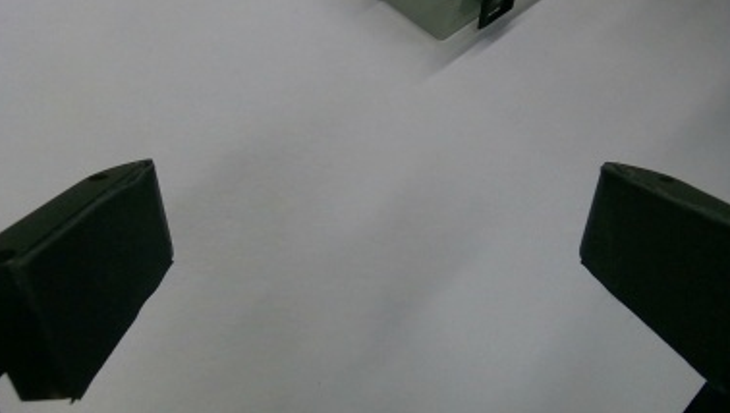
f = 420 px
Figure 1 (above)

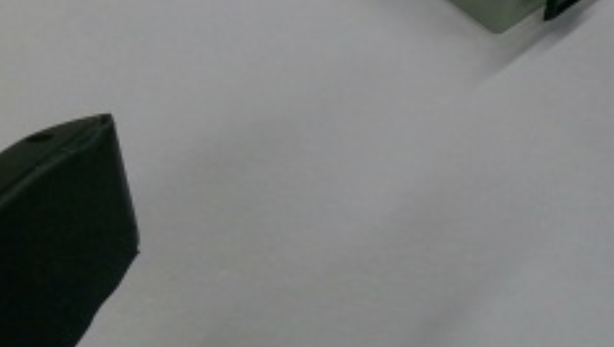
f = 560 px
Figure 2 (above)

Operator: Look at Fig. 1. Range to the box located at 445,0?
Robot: 23.1 cm.
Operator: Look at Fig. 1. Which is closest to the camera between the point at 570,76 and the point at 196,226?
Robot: The point at 196,226.
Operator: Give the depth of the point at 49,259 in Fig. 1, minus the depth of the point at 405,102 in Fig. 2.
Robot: -18.2 cm.
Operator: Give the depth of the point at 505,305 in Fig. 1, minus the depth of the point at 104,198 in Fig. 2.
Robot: 9.8 cm.
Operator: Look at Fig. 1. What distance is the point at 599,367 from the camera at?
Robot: 17.3 cm.
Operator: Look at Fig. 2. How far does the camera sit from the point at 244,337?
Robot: 19.3 cm.
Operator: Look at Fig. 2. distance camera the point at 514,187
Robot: 21.4 cm.
